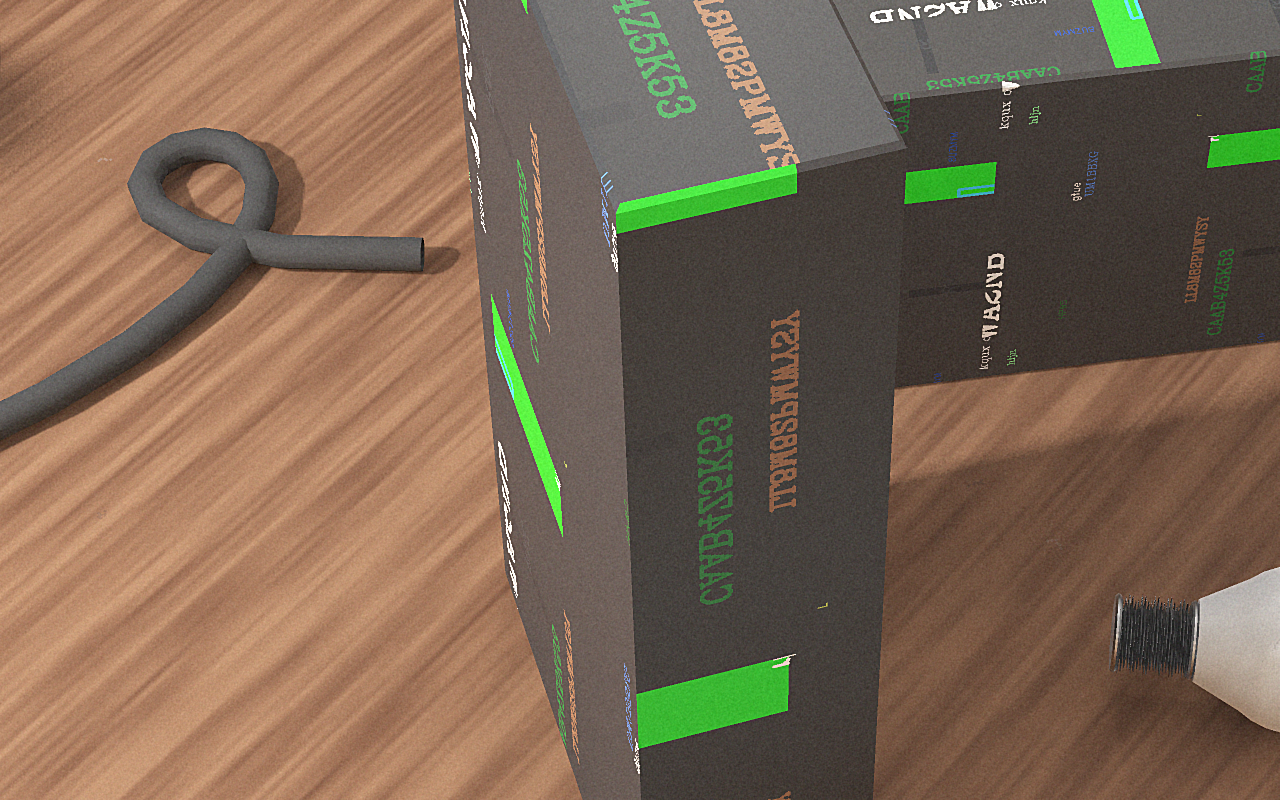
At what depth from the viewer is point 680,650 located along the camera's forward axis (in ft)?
1.46

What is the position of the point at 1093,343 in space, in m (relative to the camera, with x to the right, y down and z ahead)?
(0.085, -0.011, 0.595)

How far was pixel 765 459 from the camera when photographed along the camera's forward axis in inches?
16.52

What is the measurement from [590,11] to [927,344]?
201mm

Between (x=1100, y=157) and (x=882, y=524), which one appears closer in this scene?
(x=882, y=524)

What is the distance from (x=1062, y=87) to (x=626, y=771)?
0.15 meters

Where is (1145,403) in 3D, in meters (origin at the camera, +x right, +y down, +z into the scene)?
(0.094, 0.001, 0.593)

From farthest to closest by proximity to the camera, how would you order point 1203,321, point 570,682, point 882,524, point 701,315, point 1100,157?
point 1203,321, point 1100,157, point 570,682, point 882,524, point 701,315

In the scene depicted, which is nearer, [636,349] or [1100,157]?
[636,349]

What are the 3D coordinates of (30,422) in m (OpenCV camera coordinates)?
(-0.114, 0.004, 0.593)

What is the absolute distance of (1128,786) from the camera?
21.13 inches

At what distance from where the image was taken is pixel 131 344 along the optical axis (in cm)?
60.1

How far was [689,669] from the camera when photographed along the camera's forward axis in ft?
1.47

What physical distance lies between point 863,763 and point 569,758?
0.08 metres

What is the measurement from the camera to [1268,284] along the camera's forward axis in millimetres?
590

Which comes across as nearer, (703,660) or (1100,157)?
(703,660)

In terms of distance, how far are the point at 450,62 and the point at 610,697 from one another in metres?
0.22

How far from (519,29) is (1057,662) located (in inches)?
7.47

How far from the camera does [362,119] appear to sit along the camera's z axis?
0.65 meters

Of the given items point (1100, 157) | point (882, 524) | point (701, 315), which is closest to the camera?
point (701, 315)

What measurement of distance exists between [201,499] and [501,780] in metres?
0.09

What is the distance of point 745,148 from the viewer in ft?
1.26

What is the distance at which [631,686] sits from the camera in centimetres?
45.3
